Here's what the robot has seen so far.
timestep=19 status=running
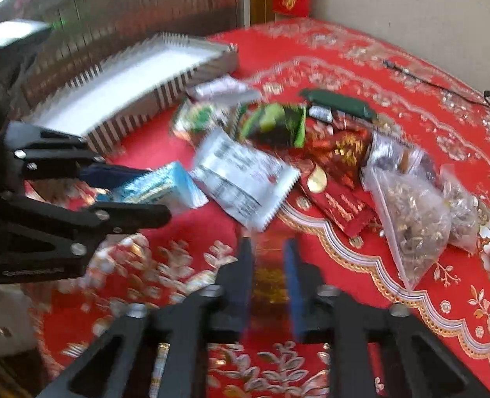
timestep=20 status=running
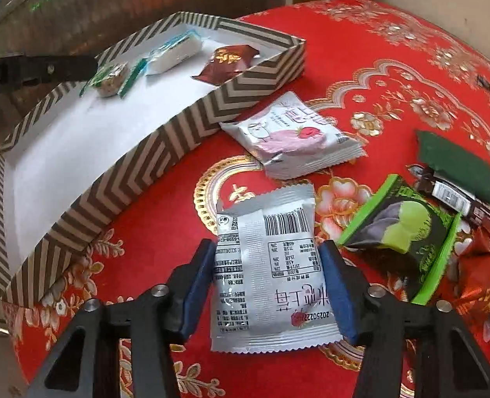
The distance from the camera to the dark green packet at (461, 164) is 5 inches.
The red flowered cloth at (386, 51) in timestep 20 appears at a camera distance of 9 inches.
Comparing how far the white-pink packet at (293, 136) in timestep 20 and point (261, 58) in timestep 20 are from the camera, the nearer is the white-pink packet at (293, 136) in timestep 20.
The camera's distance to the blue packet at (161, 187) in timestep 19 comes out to 6 inches.
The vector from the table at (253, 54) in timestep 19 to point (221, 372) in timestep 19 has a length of 17 inches.
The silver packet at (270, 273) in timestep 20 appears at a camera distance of 4 inches.
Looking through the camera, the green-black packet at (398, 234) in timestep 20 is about 4 inches away.
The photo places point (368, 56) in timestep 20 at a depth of 8 inches.
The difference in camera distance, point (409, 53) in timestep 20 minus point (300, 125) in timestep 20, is 3 inches.
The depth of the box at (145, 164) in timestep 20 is 6 inches.
